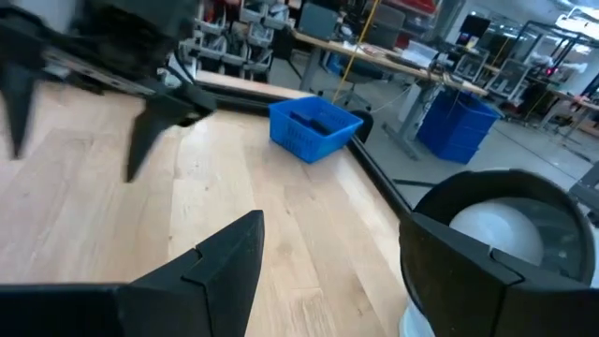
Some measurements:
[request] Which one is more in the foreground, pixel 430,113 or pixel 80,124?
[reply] pixel 80,124
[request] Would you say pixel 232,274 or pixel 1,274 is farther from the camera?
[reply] pixel 1,274
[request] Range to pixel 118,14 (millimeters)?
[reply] 210
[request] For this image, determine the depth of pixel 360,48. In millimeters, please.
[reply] 2241
